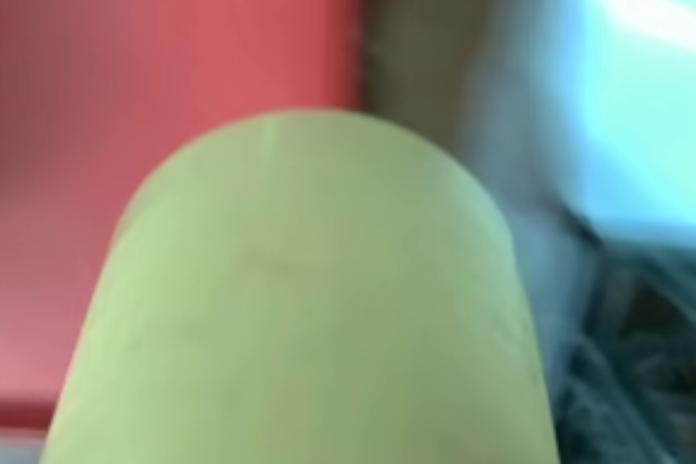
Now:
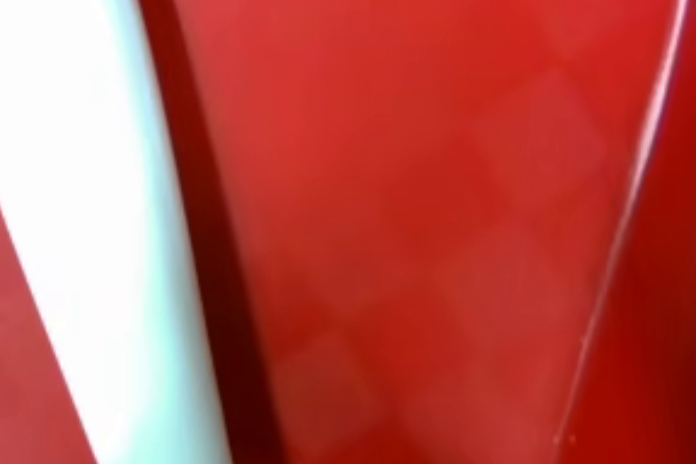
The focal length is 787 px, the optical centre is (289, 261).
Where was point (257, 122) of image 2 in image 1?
out of view
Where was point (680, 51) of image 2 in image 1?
out of view
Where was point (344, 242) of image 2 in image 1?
out of view
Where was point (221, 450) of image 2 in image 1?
out of view
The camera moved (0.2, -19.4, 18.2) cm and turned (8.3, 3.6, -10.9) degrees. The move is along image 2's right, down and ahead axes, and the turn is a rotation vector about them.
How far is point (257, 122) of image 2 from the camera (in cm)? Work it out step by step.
In image 1: out of view, so can't triangulate
Depth by eye ≈ 9.4 cm
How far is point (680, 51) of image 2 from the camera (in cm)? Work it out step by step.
In image 1: out of view, so can't triangulate
Depth by eye ≈ 8.9 cm
